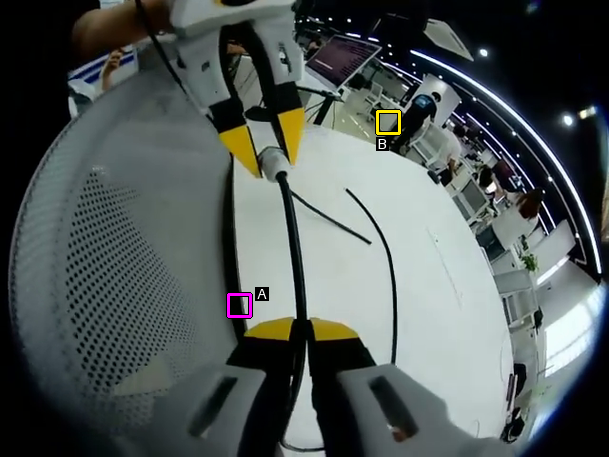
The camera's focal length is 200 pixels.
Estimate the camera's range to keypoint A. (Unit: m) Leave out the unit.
0.25
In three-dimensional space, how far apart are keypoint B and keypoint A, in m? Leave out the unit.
4.90
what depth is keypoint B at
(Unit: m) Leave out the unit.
3.86
